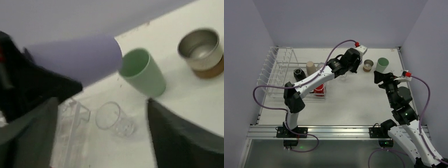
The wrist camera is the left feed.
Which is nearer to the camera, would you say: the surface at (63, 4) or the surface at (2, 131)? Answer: surface at (2, 131)
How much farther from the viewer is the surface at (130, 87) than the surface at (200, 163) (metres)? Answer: 0.515
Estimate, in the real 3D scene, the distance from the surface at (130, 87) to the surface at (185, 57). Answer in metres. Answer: 0.189
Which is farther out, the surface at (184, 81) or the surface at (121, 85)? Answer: surface at (121, 85)
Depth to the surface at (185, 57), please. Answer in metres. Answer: 0.434
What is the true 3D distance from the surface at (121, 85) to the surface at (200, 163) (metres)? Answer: 0.537
